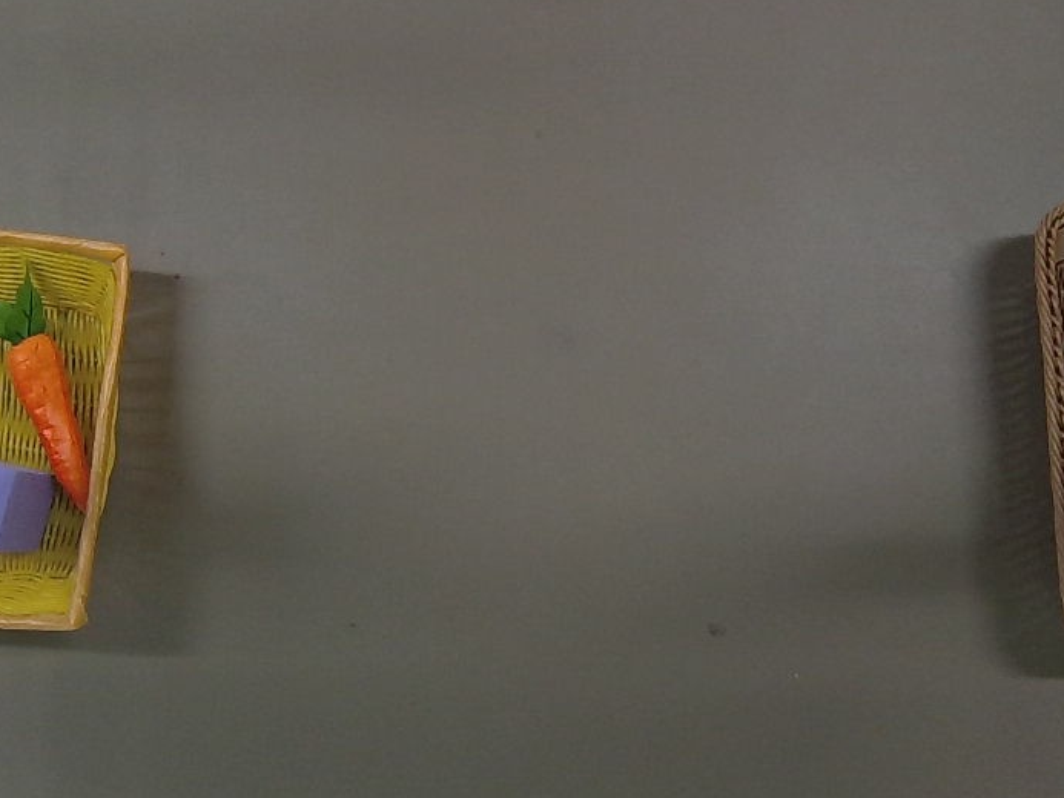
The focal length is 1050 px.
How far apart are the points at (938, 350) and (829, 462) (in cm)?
12.9
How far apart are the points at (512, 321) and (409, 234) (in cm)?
11.2
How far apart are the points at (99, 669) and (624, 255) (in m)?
0.53
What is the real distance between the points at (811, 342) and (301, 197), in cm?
43.5
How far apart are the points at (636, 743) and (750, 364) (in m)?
0.32
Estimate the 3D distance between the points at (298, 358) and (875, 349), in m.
0.47
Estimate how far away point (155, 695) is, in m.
0.83
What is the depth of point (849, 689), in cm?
83.8
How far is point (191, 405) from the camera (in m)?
0.85
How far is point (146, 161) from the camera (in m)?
0.87
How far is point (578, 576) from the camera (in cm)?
84.0
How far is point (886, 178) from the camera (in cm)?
87.4
